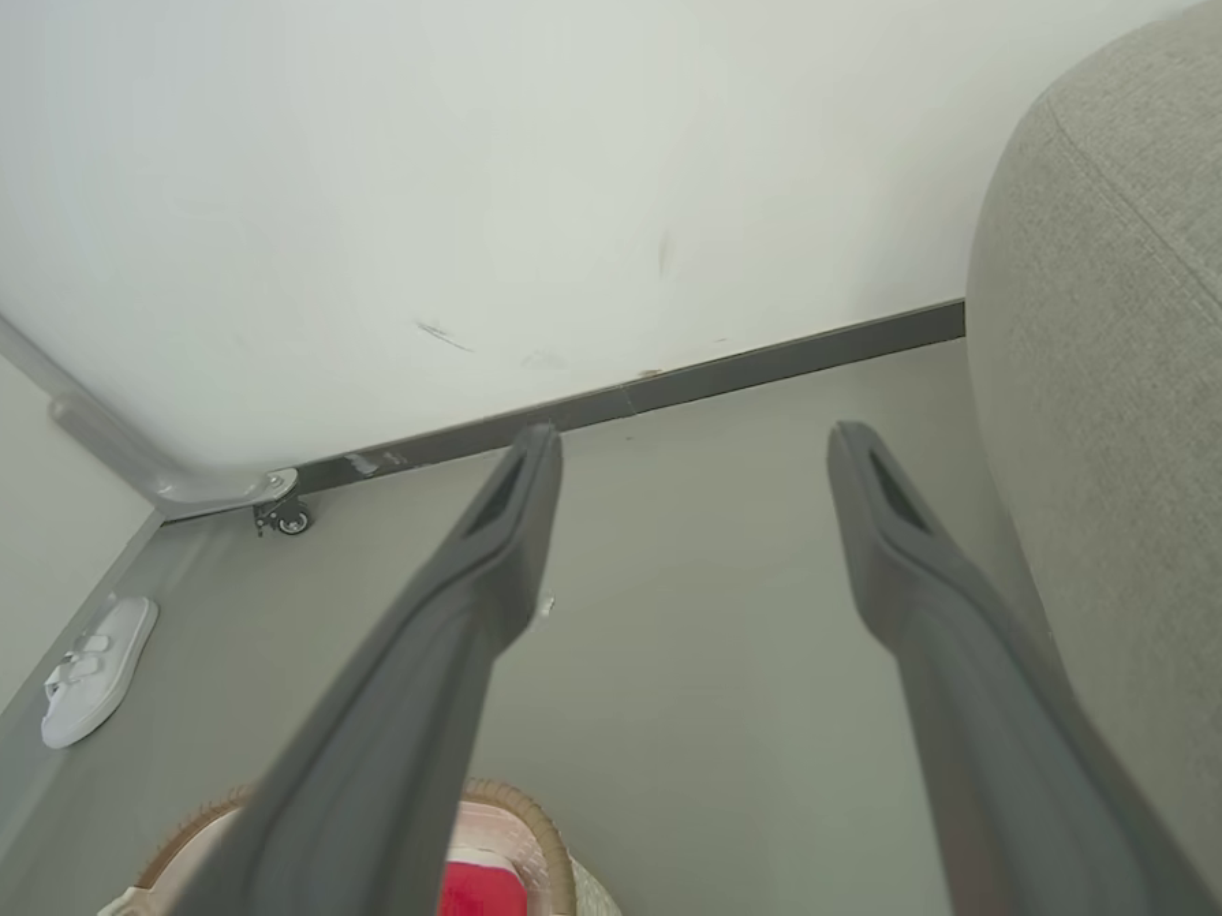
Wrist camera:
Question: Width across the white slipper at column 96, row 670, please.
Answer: Approximately 7.4 centimeters.

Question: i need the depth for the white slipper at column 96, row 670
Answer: Approximately 73.6 centimeters.

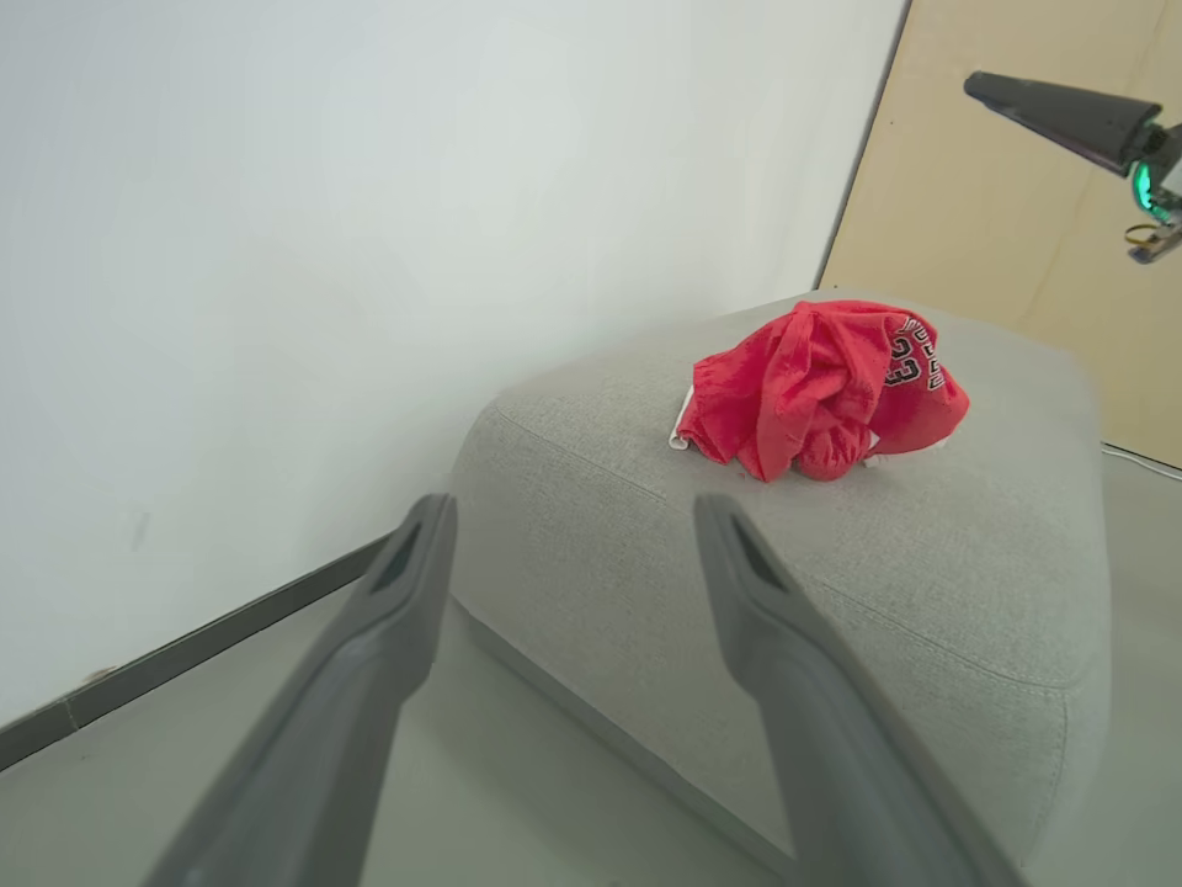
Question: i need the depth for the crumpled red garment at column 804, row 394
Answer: Approximately 40.9 centimeters.

